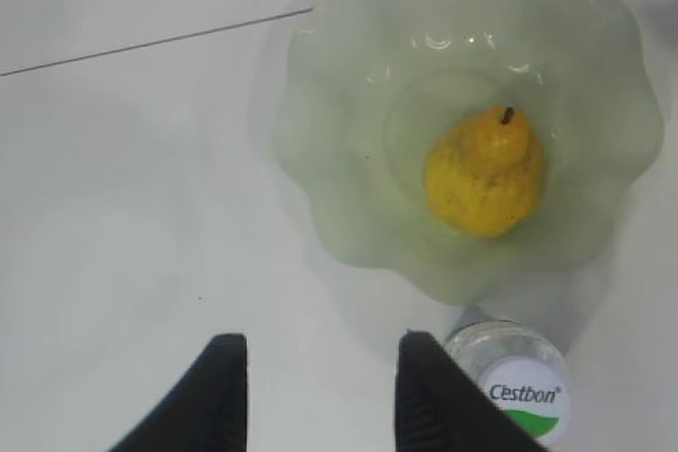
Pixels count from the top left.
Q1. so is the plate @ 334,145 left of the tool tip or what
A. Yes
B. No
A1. B

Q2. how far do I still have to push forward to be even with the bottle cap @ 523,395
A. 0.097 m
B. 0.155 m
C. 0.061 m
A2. A

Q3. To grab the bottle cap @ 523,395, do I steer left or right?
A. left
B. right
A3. B

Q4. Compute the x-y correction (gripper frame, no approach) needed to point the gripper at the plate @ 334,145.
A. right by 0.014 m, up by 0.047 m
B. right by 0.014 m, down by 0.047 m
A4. B

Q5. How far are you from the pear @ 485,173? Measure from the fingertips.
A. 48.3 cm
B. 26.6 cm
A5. B

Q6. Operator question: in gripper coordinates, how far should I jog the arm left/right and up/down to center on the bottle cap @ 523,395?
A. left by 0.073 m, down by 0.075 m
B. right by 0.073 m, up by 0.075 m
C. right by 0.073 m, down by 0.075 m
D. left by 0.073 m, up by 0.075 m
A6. C

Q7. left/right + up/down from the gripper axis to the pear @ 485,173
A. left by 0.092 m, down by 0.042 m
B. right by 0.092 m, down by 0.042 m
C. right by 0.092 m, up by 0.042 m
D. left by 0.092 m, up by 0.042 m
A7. B

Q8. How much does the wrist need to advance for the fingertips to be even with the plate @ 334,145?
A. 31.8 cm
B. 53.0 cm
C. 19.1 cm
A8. A

